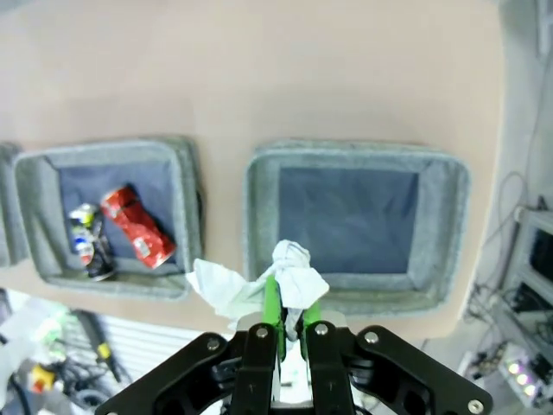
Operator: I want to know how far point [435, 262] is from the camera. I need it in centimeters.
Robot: 43.7 cm
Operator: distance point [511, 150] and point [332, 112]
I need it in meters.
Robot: 1.390 m
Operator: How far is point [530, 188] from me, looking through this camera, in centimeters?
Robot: 128.4 cm
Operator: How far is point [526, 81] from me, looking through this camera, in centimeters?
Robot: 112.2 cm
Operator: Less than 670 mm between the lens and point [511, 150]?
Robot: no
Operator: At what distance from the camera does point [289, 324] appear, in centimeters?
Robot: 12.8 cm
